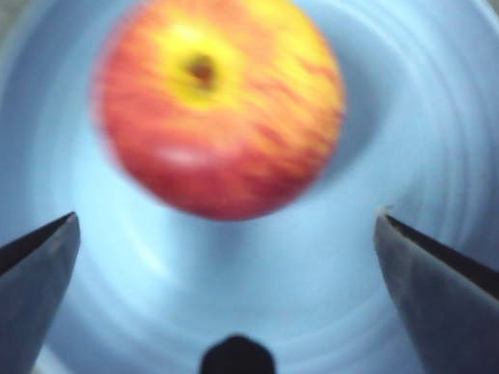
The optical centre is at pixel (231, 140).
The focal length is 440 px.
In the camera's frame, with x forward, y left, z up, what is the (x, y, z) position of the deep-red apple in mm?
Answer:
(106, 3, 10)
